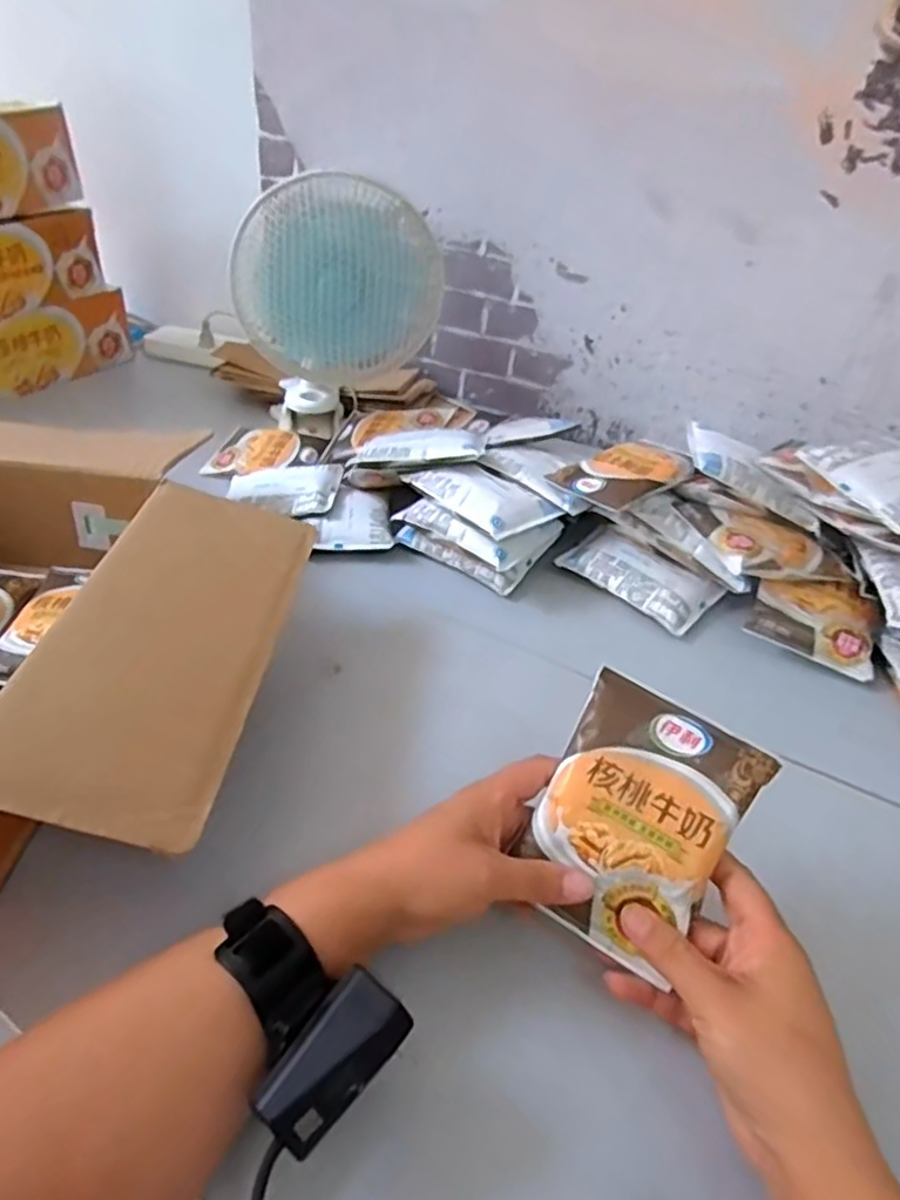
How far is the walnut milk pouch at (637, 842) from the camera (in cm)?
38.7
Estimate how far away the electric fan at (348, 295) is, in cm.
81.3
